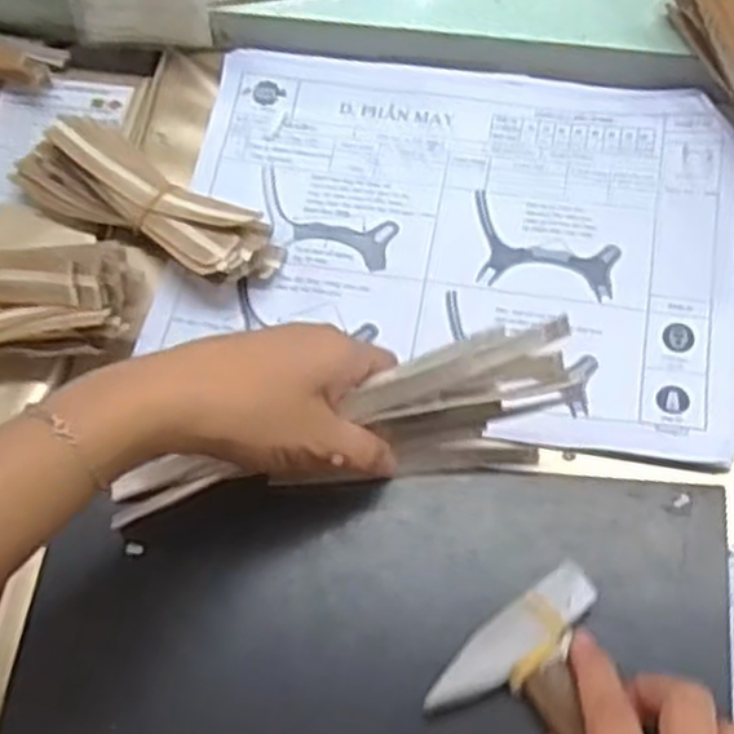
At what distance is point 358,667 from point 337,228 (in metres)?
0.233

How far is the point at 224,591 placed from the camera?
0.428 metres

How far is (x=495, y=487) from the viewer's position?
43.5 cm

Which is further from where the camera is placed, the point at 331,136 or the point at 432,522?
the point at 331,136

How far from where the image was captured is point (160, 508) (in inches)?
17.18

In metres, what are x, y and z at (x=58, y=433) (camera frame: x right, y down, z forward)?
(-0.104, 0.023, 0.341)

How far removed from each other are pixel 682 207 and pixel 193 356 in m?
0.280

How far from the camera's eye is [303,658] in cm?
41.0

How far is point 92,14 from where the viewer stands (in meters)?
0.555

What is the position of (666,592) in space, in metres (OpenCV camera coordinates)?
(0.131, 0.098, 0.412)

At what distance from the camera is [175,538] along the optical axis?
0.438 meters

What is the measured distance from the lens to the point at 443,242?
0.513 meters

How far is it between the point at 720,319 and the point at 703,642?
167 mm

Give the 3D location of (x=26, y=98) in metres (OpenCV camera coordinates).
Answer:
(-0.191, -0.152, 0.566)

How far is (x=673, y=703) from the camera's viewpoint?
1.147 ft

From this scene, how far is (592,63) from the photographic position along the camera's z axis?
21.21 inches

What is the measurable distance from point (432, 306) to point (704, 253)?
0.478 feet

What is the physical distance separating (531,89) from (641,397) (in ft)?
0.640

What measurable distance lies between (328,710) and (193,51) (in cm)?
38.1
